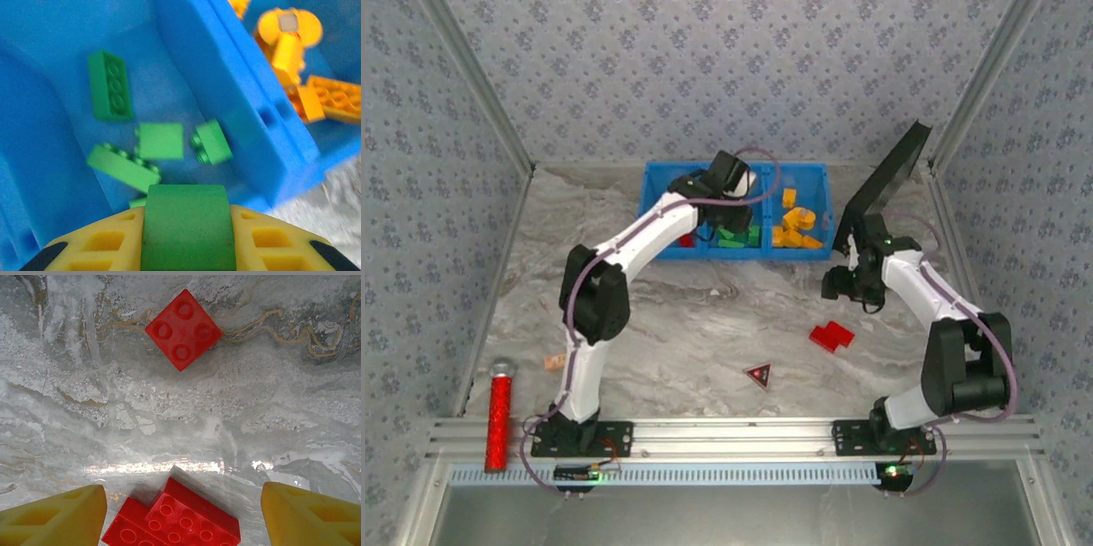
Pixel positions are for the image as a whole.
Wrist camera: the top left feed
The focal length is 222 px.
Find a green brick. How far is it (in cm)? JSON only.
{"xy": [188, 226], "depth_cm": 7.3}
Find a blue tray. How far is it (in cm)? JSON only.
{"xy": [243, 113], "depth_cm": 13.7}
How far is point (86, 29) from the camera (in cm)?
21.8
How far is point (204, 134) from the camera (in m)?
0.186
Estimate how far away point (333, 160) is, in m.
0.179
